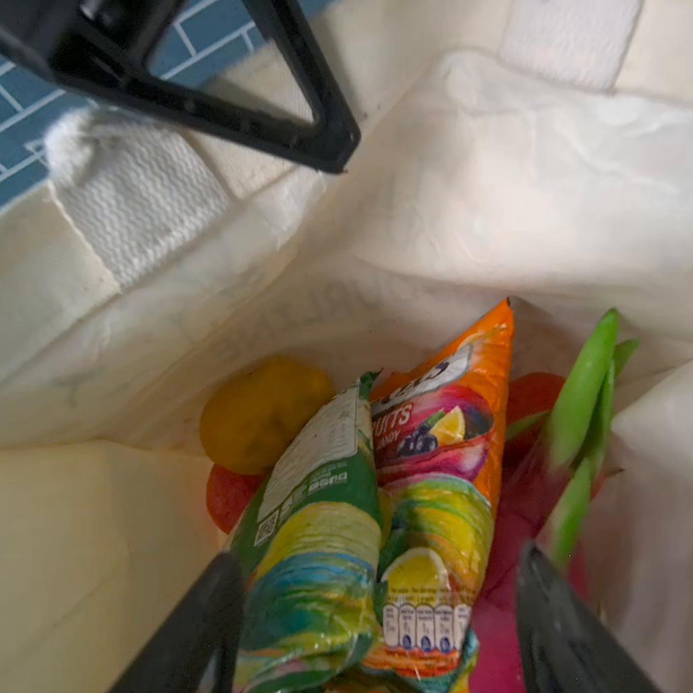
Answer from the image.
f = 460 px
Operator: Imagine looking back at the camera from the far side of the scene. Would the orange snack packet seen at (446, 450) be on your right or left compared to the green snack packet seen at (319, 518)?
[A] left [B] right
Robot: A
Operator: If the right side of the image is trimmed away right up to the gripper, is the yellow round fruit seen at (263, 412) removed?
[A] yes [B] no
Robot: B
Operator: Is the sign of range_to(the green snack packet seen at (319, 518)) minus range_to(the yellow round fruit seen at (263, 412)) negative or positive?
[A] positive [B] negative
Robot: B
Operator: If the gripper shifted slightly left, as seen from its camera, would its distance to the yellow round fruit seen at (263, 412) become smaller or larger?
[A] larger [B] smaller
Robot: B
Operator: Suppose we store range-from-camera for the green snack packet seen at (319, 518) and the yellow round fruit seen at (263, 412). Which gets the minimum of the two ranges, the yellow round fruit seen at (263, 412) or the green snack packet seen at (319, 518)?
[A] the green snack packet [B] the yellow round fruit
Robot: A
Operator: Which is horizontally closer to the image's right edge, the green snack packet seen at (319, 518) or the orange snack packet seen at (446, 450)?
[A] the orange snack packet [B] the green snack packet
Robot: A
